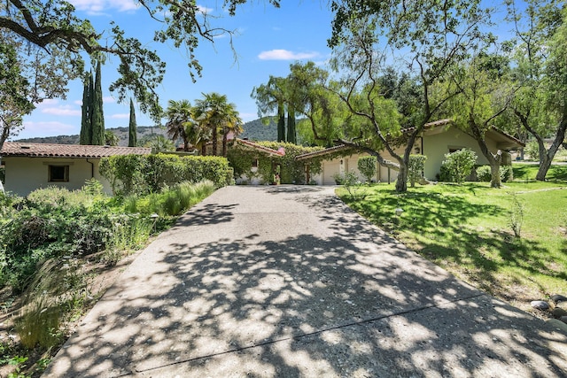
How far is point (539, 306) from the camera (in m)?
3.582
